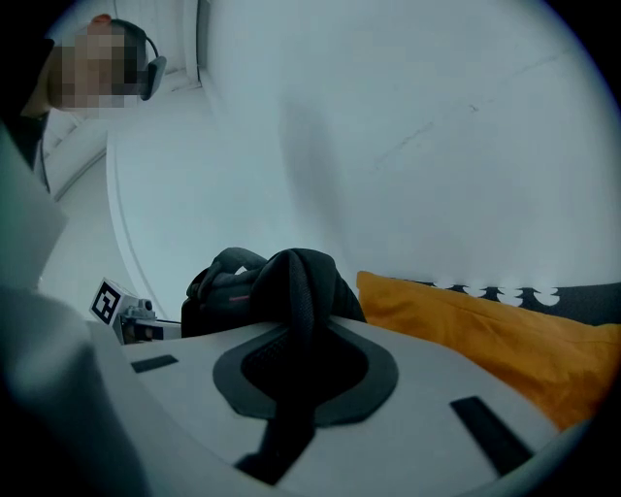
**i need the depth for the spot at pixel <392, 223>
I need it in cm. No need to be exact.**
approx. 30 centimetres

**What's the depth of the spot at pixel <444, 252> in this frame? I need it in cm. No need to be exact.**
approx. 22 centimetres

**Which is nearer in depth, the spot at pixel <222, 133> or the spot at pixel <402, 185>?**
the spot at pixel <402, 185>

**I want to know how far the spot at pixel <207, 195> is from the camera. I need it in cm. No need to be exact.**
approx. 74 centimetres

